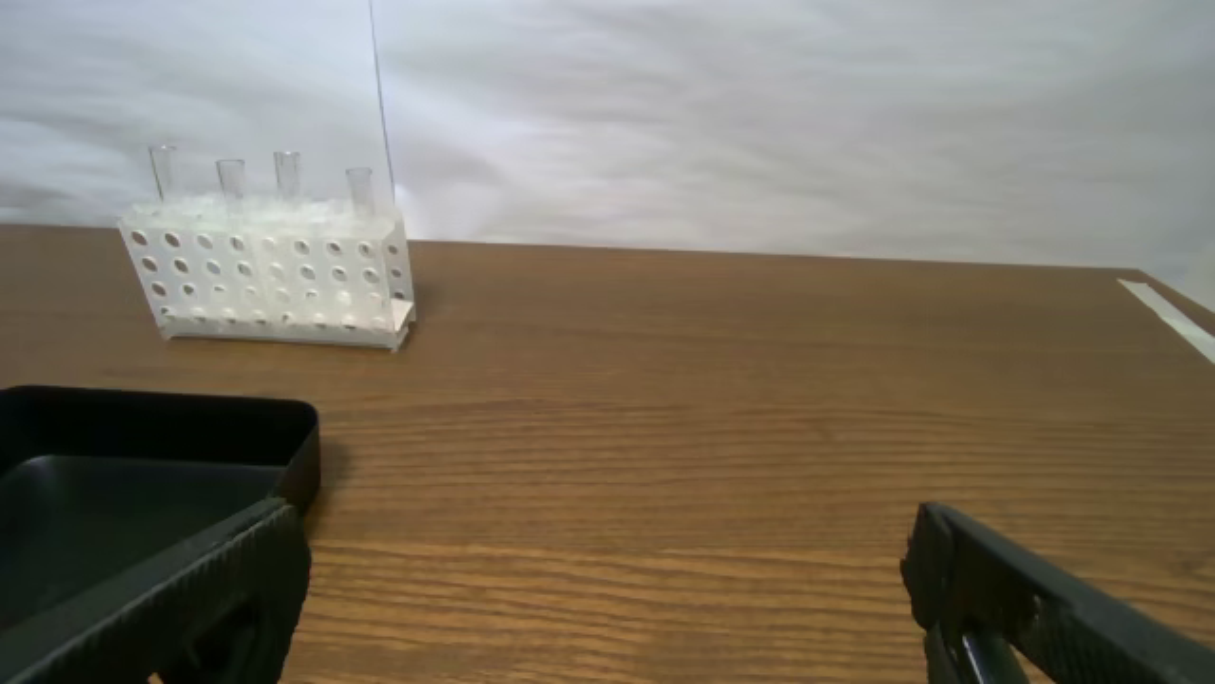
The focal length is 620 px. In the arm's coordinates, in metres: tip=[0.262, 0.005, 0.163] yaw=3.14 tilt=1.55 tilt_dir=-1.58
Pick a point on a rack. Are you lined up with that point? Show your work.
Rack: at (266, 276)
Spot straight below the gripper: below the image
Gap right in the image ≈ -0.226 m
Gap up in the image ≈ 0.309 m
Image right, in the arm's axes = (cos(yaw), sin(yaw)) = (cos(3.14), sin(3.14)) = (-1.000, 0.002)
Image up, in the arm's axes = (-sin(yaw), cos(yaw)) = (-0.002, -1.000)
Move = gap right × image right + gap up × image up = -0.226 × (-1.000, 0.002) + 0.309 × (-0.002, -1.000) = (0.225, -0.309) m
New position = tip + move = (0.262, 0.005) + (0.225, -0.309) = (0.487, -0.304) m
Distance to move = √(0.225² + (-0.309)²) = 0.382 m
Lined up (within 0.02 m)? 0.382 ≥ 0.02, so no
